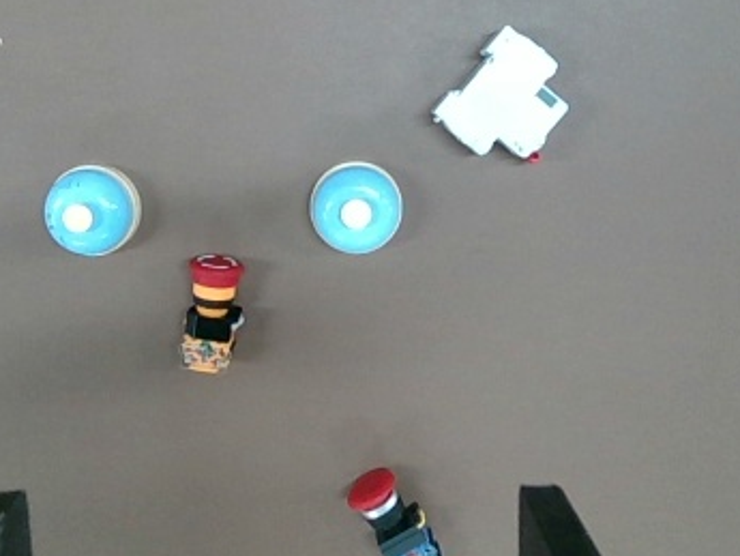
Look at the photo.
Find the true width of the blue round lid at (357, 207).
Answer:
6.0 centimetres.
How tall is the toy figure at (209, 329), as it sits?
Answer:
3.0 centimetres.
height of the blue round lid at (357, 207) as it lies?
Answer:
4.0 centimetres.
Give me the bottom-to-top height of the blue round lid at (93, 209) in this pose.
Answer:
4.2 centimetres.
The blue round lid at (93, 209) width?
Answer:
6.2 centimetres.
